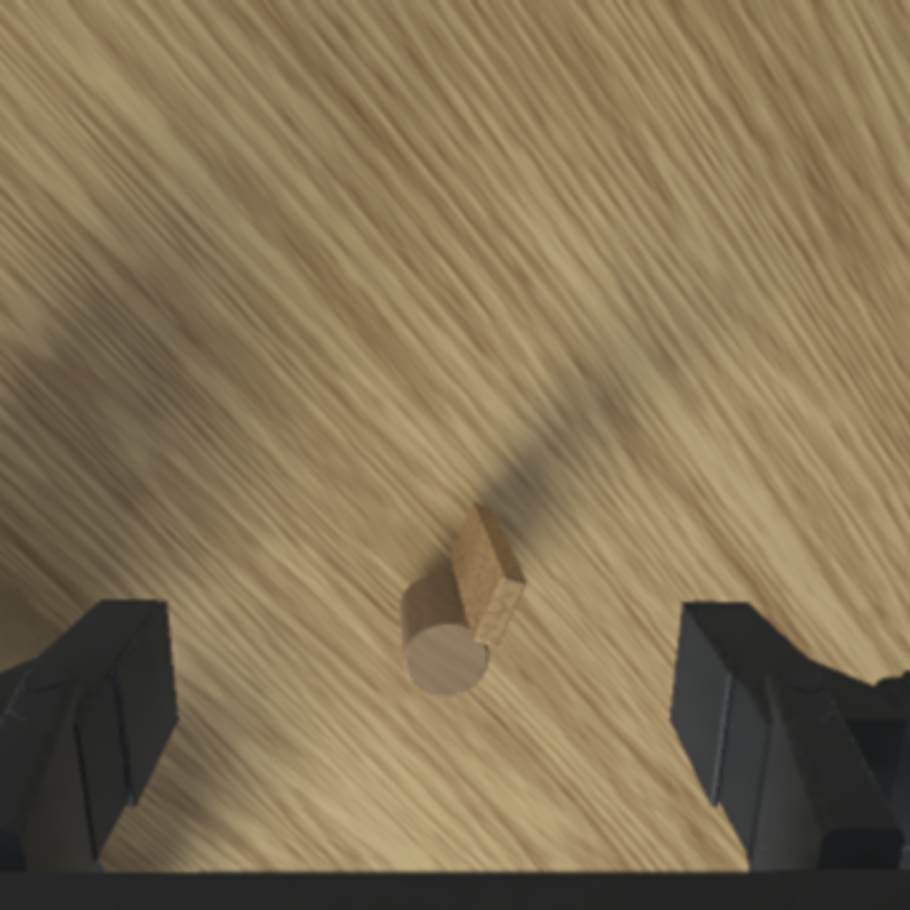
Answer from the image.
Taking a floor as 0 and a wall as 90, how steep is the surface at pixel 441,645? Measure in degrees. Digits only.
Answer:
0
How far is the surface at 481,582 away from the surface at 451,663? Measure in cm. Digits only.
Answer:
3.4
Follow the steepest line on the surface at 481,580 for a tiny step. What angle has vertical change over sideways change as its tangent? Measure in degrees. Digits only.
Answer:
90
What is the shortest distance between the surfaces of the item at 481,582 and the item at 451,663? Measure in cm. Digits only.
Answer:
0.7
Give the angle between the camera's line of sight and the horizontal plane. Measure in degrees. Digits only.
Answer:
72
